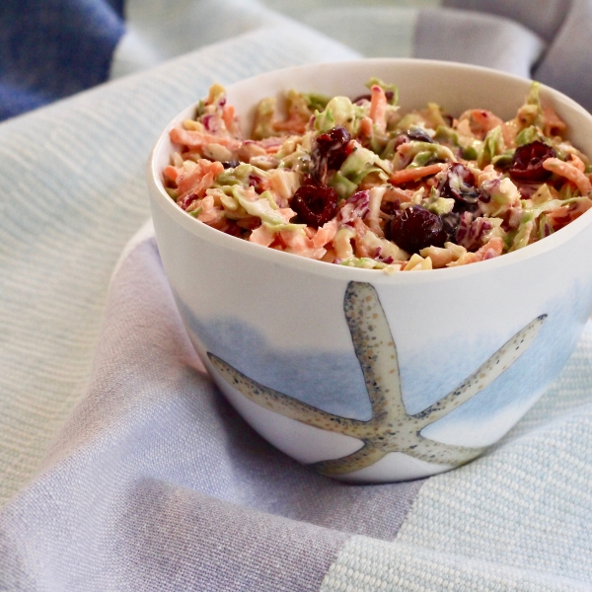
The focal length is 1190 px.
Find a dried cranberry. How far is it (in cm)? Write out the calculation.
Location: (416, 229)
Opposite edges: (388, 226), (445, 232)
Apparent span = √((445 - 388)² + (232 - 226)²) = 57 px
True span ≈ 1.5 cm
Depth = focal length · true span / apparent span = 1190 · 1.5 / 57 = 31.3 cm
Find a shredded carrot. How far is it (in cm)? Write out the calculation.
Location: (201, 138)
Opposite edges: (169, 134), (240, 143)
Apparent span = √((240 - 169)² + (143 - 134)²) = 72 px
True span ≈ 2.1 cm
Depth = focal length · true span / apparent span = 1190 · 2.1 / 72 = 34.7 cm
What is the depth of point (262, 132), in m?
0.380
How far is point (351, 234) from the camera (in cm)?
30.9
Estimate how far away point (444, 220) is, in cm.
31.1
